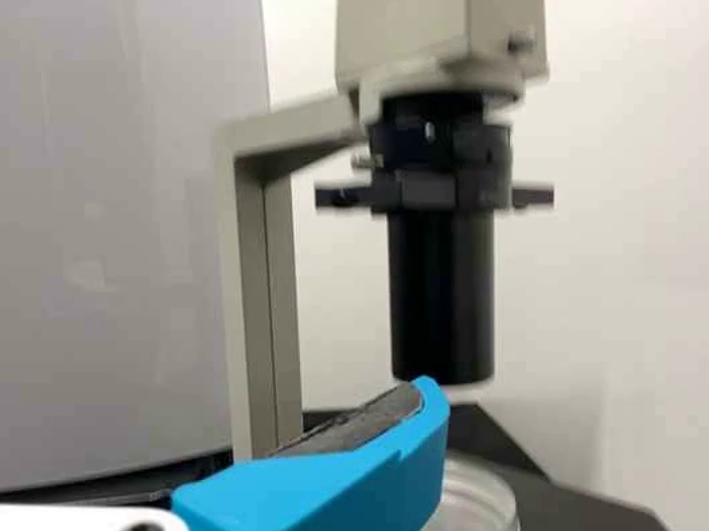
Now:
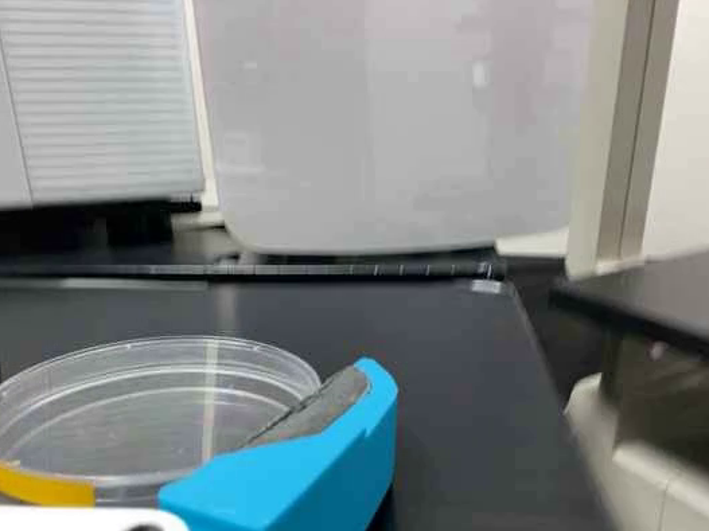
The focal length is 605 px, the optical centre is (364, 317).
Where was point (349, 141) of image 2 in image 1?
[16, 369]
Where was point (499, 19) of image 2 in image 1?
[160, 251]
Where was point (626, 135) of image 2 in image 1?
[260, 363]
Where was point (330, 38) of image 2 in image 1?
out of view
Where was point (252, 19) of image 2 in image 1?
out of view
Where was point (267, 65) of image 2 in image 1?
out of view
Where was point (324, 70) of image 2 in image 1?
out of view
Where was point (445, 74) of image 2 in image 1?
[114, 301]
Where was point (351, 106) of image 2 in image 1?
[15, 336]
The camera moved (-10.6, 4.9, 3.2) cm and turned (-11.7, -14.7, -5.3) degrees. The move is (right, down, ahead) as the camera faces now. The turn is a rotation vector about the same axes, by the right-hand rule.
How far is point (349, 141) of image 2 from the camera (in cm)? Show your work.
In image 1: (16, 369)
Lens distortion: small
With the camera's turn undone = (16, 369) rotated by (11.7, 14.7, 5.3) degrees = (200, 223)
Parallax in x = 200 - 349 = -149 px
Pixels from centre = 200 - 364 = -164 px
Depth = (focal length × move right - pixels from centre × move ahead) / parallax = (605 × (-10.6) - (-164) × 3.2) / (-149) = (-6413 - (-524.8)) / (-149) = -5888.2 / (-149) = 39.5 cm
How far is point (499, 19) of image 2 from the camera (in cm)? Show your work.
In image 1: (160, 251)
Lens distortion: small
With the camera's turn undone = (160, 251) rotated by (11.7, 14.7, 5.3) degrees = (330, 116)
Parallax in x = 330 - 499 = -169 px
Pixels from centre = 330 - 364 = -34 px
Depth = (focal length × move right - pixels from centre × move ahead) / parallax = (605 × (-10.6) - (-34) × 3.2) / (-169) = (-6413 - (-108.8)) / (-169) = -6304.2 / (-169) = 37.3 cm
